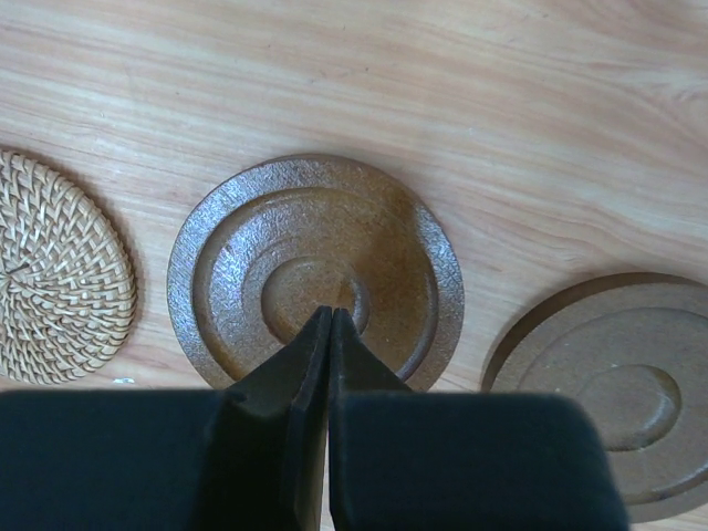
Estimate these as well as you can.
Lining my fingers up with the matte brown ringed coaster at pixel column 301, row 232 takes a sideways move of 0.4 in left.
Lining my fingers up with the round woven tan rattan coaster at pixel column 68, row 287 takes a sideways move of 4.1 in left.
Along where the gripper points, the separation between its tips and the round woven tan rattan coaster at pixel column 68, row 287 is 0.8 in.
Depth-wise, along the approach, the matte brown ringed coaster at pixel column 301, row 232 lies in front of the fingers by 0.9 in.
